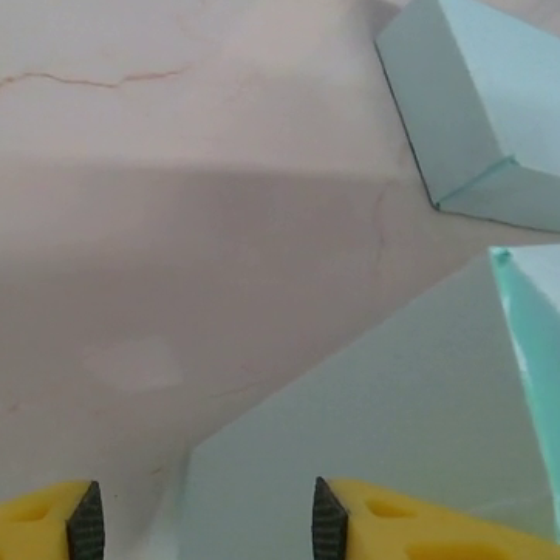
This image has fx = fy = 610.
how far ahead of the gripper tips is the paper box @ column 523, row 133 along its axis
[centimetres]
about 20.3 centimeters

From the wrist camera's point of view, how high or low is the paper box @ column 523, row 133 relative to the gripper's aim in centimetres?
1.6 centimeters up

